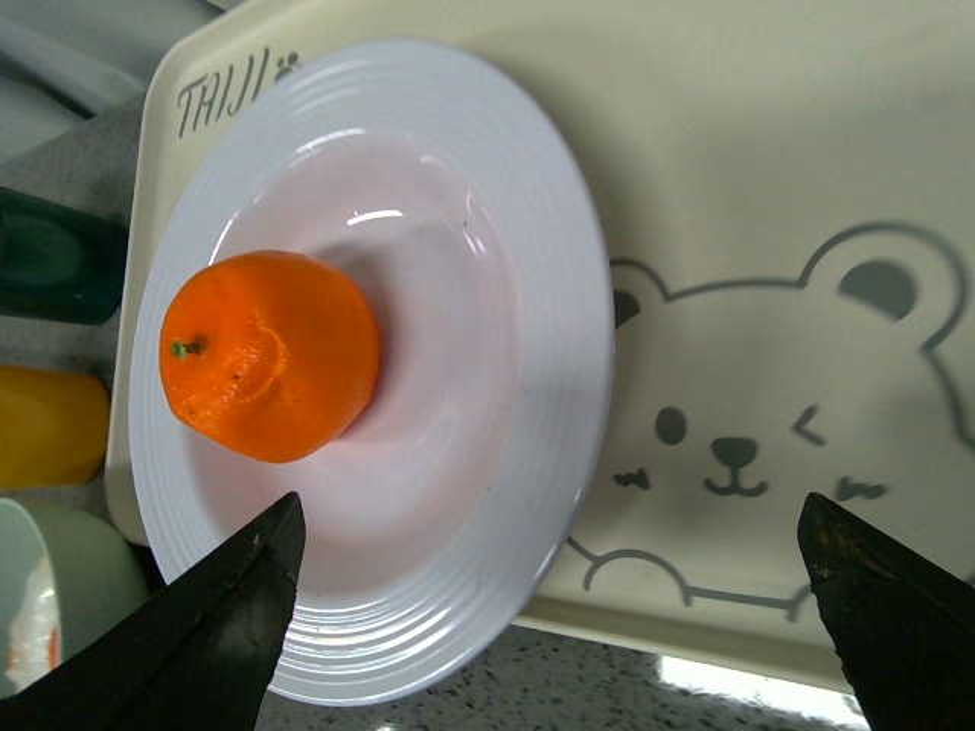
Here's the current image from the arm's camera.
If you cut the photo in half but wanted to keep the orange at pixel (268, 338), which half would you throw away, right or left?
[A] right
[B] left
[A]
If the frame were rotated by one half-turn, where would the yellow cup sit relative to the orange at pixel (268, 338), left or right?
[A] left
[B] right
[B]
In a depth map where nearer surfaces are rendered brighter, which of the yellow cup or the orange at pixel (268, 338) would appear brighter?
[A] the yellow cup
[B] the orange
[B]
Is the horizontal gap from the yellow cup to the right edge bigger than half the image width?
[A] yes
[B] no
[A]
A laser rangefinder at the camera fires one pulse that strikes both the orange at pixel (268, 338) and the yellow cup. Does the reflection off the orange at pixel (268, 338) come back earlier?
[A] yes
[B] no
[A]
